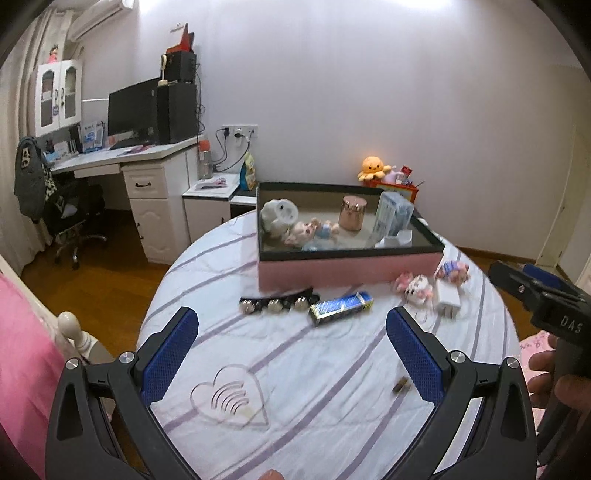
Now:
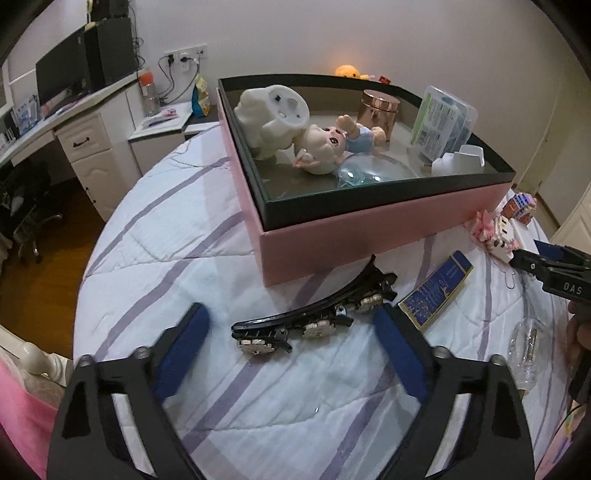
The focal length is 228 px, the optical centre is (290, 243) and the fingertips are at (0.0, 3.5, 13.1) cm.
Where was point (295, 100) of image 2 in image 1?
[291, 209]
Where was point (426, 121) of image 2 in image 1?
[380, 217]
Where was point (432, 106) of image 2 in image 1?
[383, 207]
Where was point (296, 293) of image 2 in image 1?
[271, 295]
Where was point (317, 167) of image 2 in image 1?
[297, 244]
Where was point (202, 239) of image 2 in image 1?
[236, 268]
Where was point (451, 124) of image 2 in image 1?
[391, 218]
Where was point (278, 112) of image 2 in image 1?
[280, 215]
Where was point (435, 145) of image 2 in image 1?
[384, 232]
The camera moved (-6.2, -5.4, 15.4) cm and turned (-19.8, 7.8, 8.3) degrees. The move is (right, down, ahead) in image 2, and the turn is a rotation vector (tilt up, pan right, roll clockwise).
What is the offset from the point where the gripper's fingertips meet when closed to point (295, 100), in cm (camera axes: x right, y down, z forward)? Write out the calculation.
In image 1: (291, 209)
Lens distortion: large, but it has little effect on this depth
Without the rotation = (291, 209) rotated by (19.8, -7.8, -8.3) degrees = (246, 122)
Disparity in x = 246 − 295 = -49 px
Pixels from centre = 246 − 290 = -44 px
Depth = (focal length × move right − pixels from centre × move ahead) ÷ disparity = (228 × (-6.2) − (-44) × 15.4) ÷ (-49) = (-1413.6 − (-677.6)) ÷ (-49) = -736 ÷ (-49) = 15.0 cm
Right of the camera ≈ 0.4 cm
Down from the camera ≈ -10.9 cm
From the fingertips = (right, down, depth) − fingertips = (0.4, -10.9, 15.0) − (0.0, 3.5, 13.1) = (0.4, -14.4, 1.9) cm
If I closed now, would that point be between the fingertips? no
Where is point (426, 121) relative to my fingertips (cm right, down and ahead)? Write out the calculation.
In image 1: (380, 217)
Lens distortion: too large to triangulate
Estimated depth ≈ 19.4 cm
Right of the camera ≈ 15.1 cm
Down from the camera ≈ -13.6 cm
From the fingertips = (right, down, depth) − fingertips = (15.1, -13.6, 19.4) − (0.0, 3.5, 13.1) = (15.1, -17.1, 6.3) cm
If I closed now, would that point be between the fingertips? no
